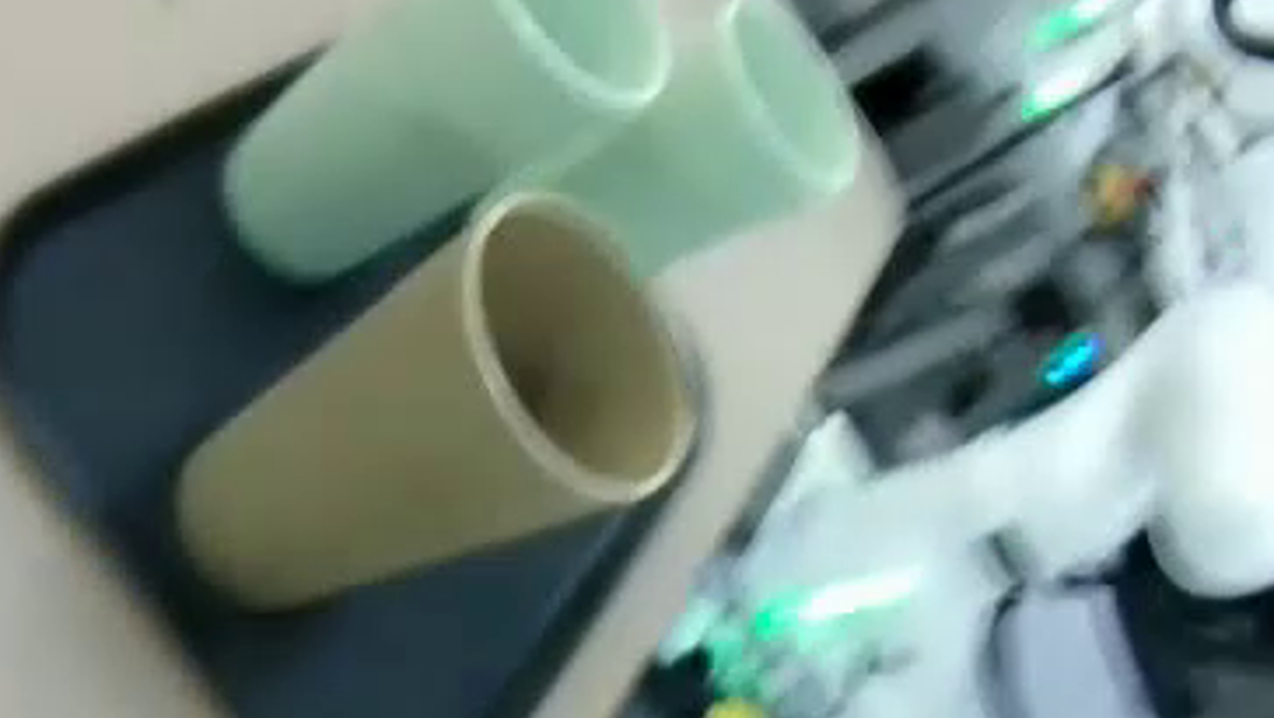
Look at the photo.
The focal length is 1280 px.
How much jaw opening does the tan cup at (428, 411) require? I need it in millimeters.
My estimate is 75 mm.
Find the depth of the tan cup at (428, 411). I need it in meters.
I'd say 0.324 m.
